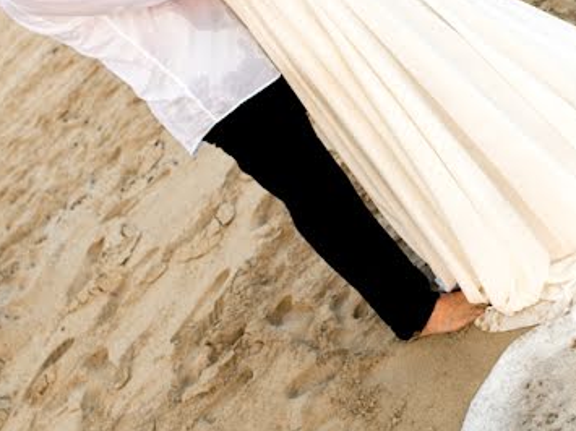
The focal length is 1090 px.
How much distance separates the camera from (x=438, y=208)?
3033 millimetres

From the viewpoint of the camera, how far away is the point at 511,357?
3147 mm

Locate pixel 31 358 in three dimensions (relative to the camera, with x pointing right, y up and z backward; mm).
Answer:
(-1090, -615, -4921)

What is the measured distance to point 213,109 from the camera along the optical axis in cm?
295

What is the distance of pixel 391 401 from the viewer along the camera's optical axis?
11.0ft

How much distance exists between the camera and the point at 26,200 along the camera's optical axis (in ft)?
20.6

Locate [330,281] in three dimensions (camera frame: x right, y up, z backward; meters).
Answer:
(0.16, -0.24, -4.01)

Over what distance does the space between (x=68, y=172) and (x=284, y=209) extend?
2.10 meters

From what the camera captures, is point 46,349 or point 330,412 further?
point 46,349

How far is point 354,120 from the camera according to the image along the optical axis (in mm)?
3039

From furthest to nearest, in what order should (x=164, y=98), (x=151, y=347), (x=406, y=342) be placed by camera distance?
(x=151, y=347) → (x=406, y=342) → (x=164, y=98)

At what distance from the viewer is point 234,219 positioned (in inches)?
185

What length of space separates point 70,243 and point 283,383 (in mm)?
2072

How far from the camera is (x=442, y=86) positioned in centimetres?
292

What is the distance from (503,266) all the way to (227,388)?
1241 millimetres

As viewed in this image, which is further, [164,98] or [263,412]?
[263,412]

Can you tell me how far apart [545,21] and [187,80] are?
1.03m

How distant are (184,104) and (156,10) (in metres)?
0.26

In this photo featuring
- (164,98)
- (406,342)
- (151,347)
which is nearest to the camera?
(164,98)

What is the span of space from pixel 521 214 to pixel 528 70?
0.42 m

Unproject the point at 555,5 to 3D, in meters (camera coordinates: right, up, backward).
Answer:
(1.13, 0.89, -4.48)

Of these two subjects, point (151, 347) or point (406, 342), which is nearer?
point (406, 342)

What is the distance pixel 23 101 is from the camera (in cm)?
760
